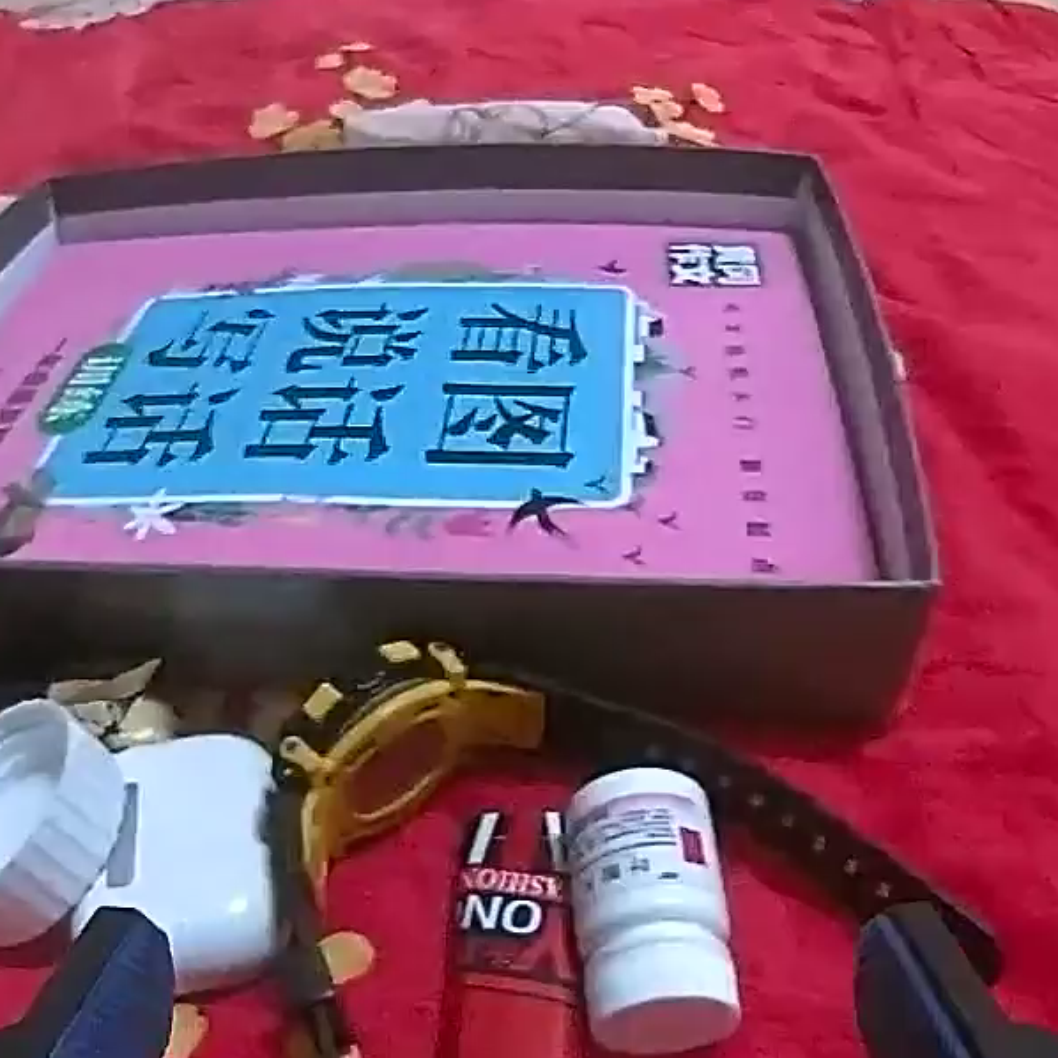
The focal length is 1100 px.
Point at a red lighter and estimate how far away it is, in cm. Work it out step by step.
Pixel: (506, 1027)
Edge pixels: (446, 1006), (577, 1007)
Span in pixels = √((577 - 446)² + (1007 - 1006)²) = 131 px
Physical span ≈ 2.2 cm
Depth = focal length · physical span / span in pixels = 1100 · 2.2 / 131 = 18.5 cm
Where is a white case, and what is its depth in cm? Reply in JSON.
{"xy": [197, 851], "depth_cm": 19.7}
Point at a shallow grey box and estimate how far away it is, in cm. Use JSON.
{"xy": [349, 623], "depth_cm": 21.7}
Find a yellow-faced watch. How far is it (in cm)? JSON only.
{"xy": [407, 752], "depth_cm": 21.3}
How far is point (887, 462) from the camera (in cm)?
24.6
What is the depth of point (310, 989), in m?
0.181
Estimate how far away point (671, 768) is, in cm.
21.2
